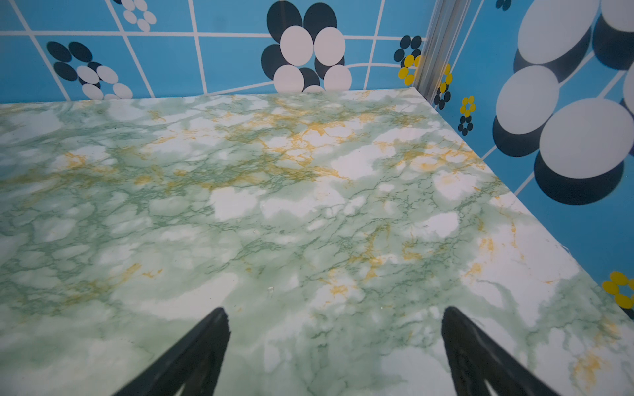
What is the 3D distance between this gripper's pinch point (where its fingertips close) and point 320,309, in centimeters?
7.7

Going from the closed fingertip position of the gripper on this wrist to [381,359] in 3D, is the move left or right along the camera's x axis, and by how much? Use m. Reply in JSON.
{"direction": "right", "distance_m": 0.034}

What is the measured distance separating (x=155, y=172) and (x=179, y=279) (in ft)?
0.43

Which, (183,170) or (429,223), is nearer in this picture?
(429,223)

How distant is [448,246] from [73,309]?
0.29 metres

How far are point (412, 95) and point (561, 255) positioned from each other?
0.31 metres

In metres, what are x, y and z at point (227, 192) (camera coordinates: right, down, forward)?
(-0.108, 0.000, 0.230)

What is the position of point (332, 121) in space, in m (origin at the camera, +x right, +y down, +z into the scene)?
(0.002, -0.099, 0.334)

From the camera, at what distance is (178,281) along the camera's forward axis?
170mm

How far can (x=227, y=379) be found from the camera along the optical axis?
0.14 m

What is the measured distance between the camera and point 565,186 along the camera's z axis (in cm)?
25.7

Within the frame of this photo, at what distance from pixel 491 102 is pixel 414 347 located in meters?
0.35

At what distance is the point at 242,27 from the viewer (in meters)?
0.34

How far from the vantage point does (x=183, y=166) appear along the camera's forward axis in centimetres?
25.0

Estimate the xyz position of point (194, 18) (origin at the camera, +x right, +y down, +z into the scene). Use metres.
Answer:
(-0.200, -0.238, 0.324)

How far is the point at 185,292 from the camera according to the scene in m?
0.17

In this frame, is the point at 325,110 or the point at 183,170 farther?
the point at 325,110

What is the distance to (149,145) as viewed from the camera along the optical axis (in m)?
0.27

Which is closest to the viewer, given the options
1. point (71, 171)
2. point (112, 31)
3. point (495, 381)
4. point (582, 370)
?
point (495, 381)

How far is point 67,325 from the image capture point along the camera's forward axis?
147 millimetres

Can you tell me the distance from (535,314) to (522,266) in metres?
0.04

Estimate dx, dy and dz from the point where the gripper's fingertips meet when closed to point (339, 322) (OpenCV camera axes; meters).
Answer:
(0.008, 0.037, 0.065)

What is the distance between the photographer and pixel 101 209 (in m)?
0.21

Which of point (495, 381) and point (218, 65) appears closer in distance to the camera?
point (495, 381)

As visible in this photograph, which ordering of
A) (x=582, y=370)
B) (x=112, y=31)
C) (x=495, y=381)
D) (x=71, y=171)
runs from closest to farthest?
(x=495, y=381) → (x=582, y=370) → (x=71, y=171) → (x=112, y=31)

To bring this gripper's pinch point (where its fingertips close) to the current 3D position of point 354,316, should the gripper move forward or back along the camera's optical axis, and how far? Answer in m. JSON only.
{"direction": "forward", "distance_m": 0.068}

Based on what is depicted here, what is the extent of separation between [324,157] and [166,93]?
31.2 cm
